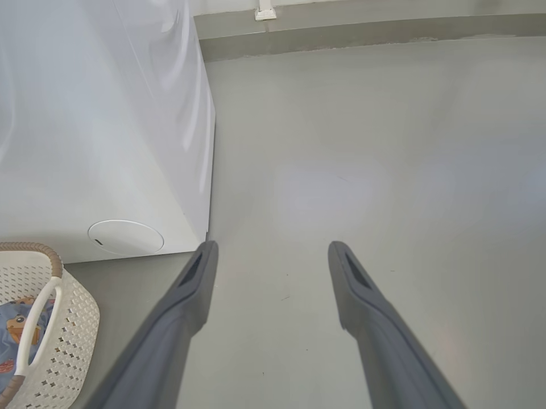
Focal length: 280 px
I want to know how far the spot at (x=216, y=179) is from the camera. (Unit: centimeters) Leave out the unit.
59.5
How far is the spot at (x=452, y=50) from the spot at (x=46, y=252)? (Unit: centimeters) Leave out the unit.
114.0
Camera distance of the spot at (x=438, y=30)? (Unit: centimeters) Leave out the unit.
89.3
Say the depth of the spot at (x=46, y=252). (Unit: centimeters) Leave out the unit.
34.7
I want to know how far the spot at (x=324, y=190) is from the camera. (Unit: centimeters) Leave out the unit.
56.0
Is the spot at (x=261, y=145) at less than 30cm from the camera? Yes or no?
No
